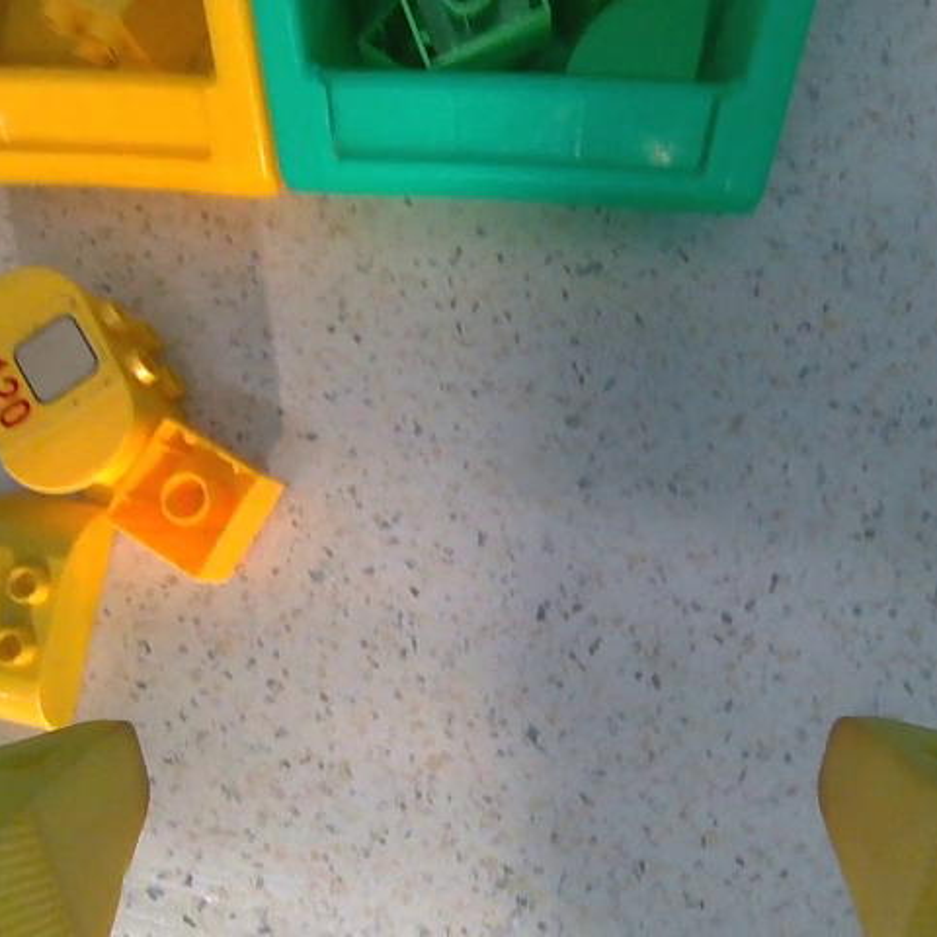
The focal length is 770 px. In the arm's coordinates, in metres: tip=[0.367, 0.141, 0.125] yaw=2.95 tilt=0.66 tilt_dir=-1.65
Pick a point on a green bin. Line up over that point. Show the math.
Green bin: at (526, 137)
Where the gripper would land: (516, 687)
Error right in the image ≈ 0.007 m
Error up in the image ≈ 0.131 m
Image right, in the arm's axes = (cos(yaw), sin(yaw)) = (cos(2.95), sin(2.95)) = (-0.982, 0.190)
Image up, in the arm's axes = (-sin(yaw), cos(yaw)) = (-0.190, -0.982)
Move = error right * image right + error up * image up = 0.007 * (-0.982, 0.190) + 0.131 * (-0.190, -0.982) = (-0.032, -0.127) m
New position = tip + move = (0.367, 0.141) + (-0.032, -0.127) = (0.335, 0.014) m
Distance to move = sqrt((-0.032)^2 + (-0.127)^2) = 0.131 m
Lined up to begin with (within 0.02 m)? 0.131 >= 0.02, so no
